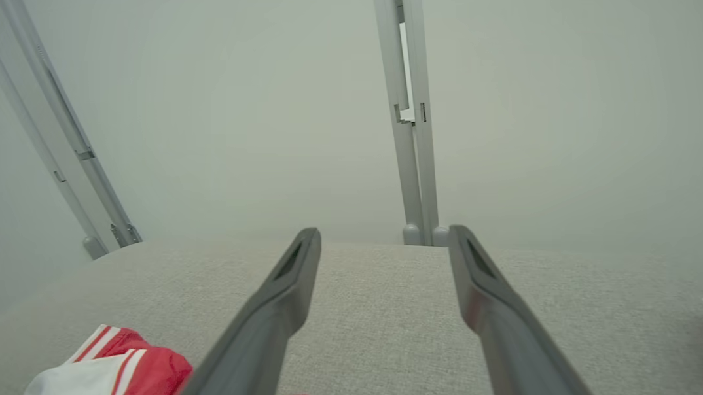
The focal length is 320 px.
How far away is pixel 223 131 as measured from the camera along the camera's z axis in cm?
82.1

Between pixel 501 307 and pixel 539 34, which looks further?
pixel 539 34

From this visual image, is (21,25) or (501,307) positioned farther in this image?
(21,25)

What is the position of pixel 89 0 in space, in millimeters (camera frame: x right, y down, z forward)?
(-645, -487, 819)

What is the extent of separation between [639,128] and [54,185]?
57.72 inches

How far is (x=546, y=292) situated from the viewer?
280mm

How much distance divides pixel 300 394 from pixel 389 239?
54.6cm

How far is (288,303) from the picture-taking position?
0.083 m

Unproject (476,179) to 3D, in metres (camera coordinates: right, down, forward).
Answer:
(0.239, -0.034, 0.608)

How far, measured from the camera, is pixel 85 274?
0.525 metres

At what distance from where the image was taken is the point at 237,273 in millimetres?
414

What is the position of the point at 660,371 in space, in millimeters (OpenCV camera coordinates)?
(205, 115, 190)

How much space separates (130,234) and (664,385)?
54.09 inches

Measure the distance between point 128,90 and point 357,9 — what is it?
0.677m

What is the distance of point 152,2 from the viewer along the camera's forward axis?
2.454 feet

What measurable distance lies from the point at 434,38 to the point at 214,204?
723mm

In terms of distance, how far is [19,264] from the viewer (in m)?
0.935

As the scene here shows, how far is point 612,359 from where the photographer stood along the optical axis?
8.09 inches

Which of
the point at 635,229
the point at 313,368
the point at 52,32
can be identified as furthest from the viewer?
the point at 52,32

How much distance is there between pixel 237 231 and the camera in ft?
3.096

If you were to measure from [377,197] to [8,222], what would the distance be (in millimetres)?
1049

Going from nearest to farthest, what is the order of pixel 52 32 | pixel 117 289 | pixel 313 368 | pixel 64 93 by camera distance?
pixel 313 368 < pixel 117 289 < pixel 52 32 < pixel 64 93

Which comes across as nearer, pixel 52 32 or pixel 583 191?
pixel 583 191
